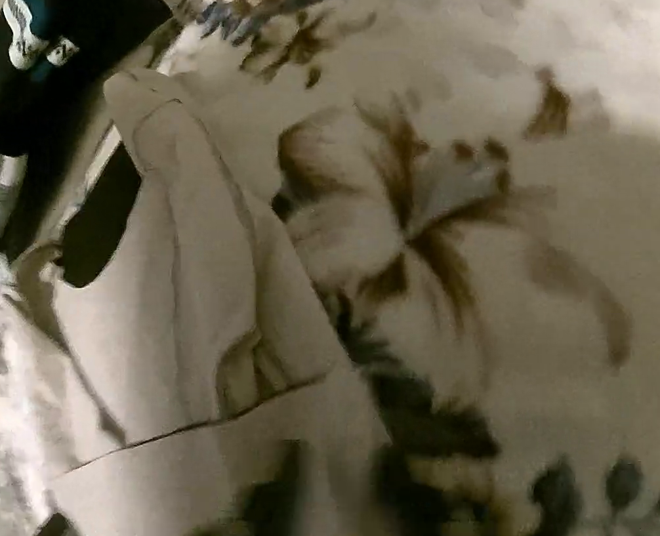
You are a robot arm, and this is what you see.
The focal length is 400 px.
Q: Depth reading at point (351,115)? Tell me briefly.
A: That's 16.9 cm.
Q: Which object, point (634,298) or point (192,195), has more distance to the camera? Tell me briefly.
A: Point (192,195) is more distant.
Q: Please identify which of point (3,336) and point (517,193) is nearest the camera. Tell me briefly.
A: Looks like point (517,193).
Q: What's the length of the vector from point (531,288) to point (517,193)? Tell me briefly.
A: Looks like 3.4 cm.
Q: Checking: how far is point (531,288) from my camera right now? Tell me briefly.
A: About 11.9 cm.
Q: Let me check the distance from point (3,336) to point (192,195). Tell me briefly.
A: I get 51.4 cm.
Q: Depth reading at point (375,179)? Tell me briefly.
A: The depth is 15.8 cm.
